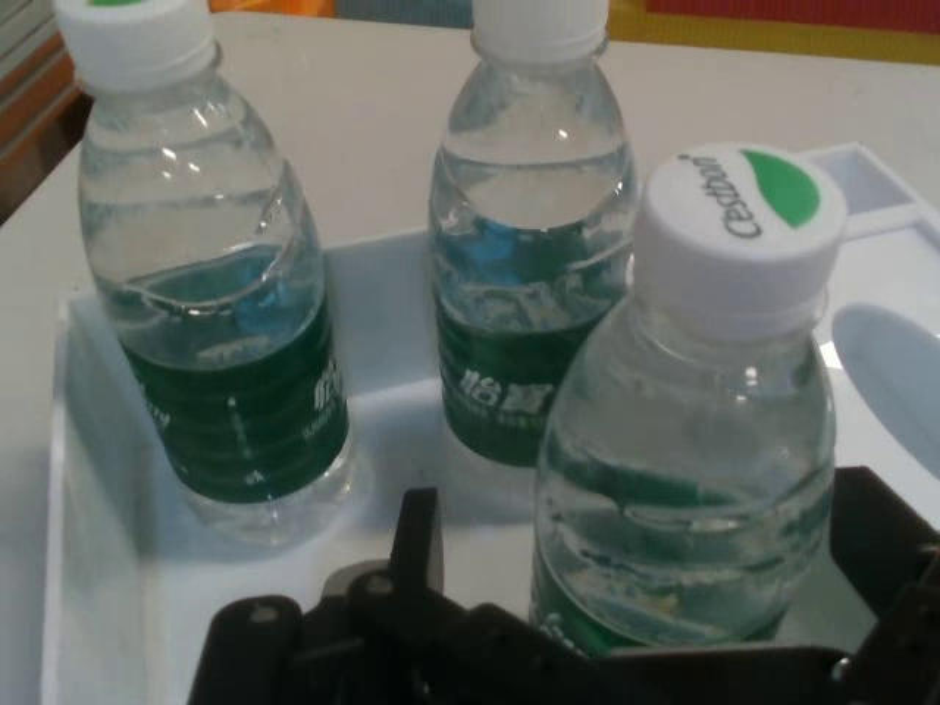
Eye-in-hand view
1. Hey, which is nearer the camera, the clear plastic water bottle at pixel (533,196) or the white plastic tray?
the clear plastic water bottle
